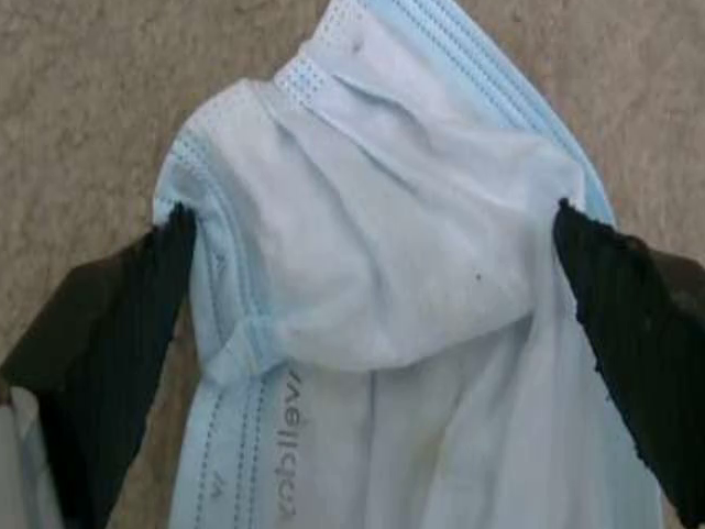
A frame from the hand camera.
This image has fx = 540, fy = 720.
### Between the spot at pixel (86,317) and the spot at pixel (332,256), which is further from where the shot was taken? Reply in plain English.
The spot at pixel (332,256) lies farther out.

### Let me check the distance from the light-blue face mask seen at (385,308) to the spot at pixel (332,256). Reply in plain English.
Best guess: 0.6 inches.

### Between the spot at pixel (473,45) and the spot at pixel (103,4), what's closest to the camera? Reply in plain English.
The spot at pixel (103,4) is closest.

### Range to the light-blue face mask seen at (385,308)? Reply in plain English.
I'd estimate 5.2 inches.

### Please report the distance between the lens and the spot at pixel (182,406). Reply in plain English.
4.9 inches from the camera.

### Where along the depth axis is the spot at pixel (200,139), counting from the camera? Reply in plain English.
4.8 inches, roughly.

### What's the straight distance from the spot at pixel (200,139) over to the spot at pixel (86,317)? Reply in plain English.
~1.8 inches

